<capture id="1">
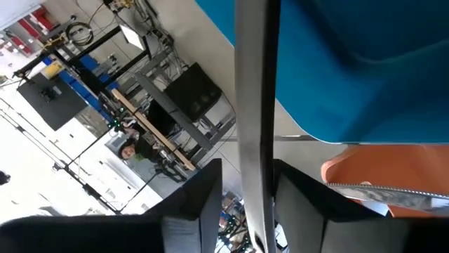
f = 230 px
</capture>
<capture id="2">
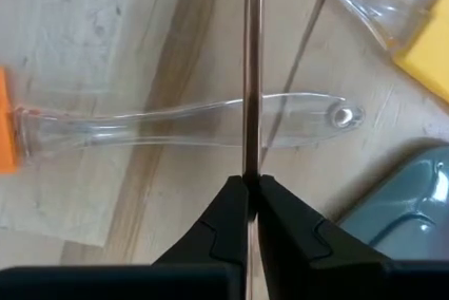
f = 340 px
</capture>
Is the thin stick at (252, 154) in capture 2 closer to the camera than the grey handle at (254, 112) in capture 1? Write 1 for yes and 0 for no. 0
